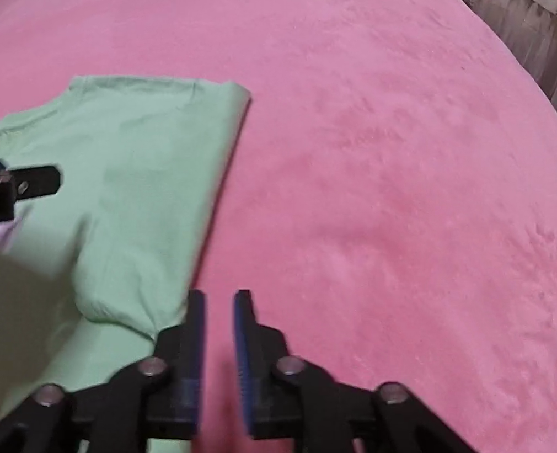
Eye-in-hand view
<question>From this vantage point, how far off is the surface at (212,149)? A rough figure will do. Don't use digits.</question>
<answer>twenty-two centimetres</answer>
<question>how far away is the surface at (369,51) from the surface at (86,270)
A rough figure will do. Don't use digits.</question>
<answer>thirty centimetres</answer>
<question>What distance separates the surface at (80,154) from the camera? A rough figure will do. Don't use digits.</question>
<answer>twenty-three centimetres</answer>
<question>How far from the surface at (310,140) is the surface at (212,149)? A rough figure will do. Don't use digits.</question>
<answer>seven centimetres</answer>
<question>What is the Euclidean distance between the surface at (483,303) and the surface at (80,154)? A rough figure will do. Don't use digits.</question>
<answer>thirty centimetres</answer>
